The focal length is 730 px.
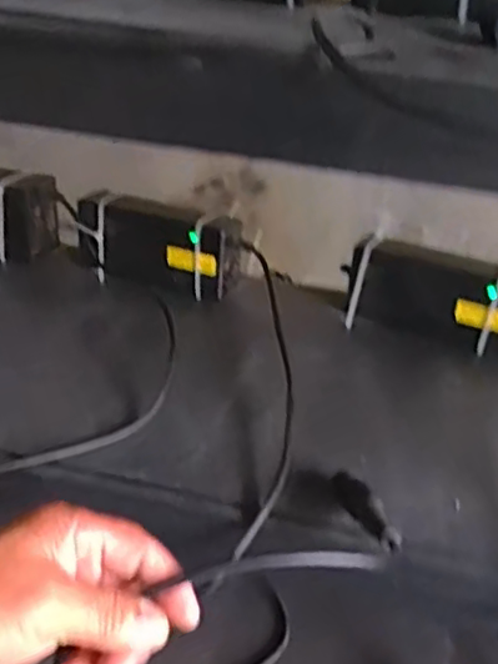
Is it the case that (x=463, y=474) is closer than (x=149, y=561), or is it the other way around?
(x=149, y=561)

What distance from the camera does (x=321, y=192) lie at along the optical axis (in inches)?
57.03

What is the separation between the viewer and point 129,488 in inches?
20.38

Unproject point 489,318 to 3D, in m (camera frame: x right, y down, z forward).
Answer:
(0.231, -0.013, 0.697)

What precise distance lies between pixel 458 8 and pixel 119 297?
0.417 meters

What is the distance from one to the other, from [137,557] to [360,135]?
0.231 meters

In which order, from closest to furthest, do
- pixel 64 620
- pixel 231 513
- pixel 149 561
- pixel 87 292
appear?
pixel 64 620 → pixel 149 561 → pixel 231 513 → pixel 87 292

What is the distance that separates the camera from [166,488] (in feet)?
1.697

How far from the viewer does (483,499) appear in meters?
0.525

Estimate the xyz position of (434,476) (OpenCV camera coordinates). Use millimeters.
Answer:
(141, 109, 547)

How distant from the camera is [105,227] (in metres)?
0.790

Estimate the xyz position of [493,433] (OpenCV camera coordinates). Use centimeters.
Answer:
(20.5, 8.5, 60.5)

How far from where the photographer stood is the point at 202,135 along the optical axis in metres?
0.385

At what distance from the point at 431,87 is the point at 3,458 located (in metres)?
0.387

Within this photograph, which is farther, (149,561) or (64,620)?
(149,561)

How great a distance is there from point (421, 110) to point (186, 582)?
0.247 m

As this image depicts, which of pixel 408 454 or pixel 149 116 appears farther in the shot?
pixel 408 454

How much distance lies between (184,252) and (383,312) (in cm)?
21.5

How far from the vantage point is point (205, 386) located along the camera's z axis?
2.116 ft

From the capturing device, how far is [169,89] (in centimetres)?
37.8

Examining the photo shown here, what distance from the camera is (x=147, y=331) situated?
0.704 m

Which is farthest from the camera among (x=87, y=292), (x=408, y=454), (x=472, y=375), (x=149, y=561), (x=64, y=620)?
(x=87, y=292)

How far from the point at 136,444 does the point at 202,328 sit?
8.75 inches
